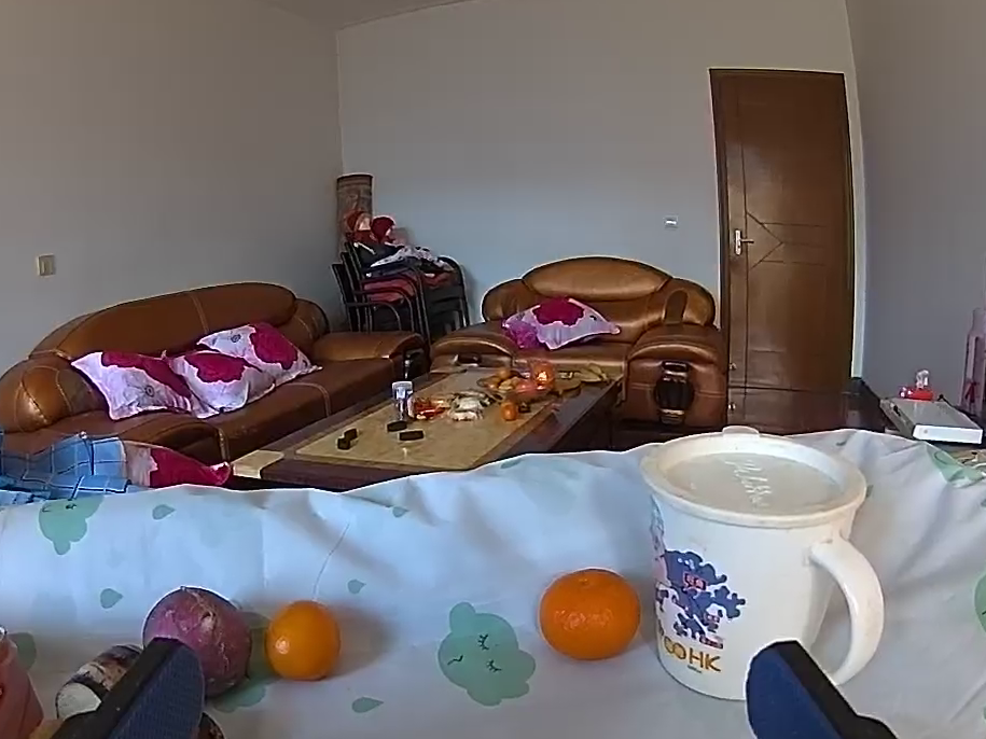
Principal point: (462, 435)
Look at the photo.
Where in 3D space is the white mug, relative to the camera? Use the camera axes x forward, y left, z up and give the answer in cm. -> (22.6, -10.3, -2.3)
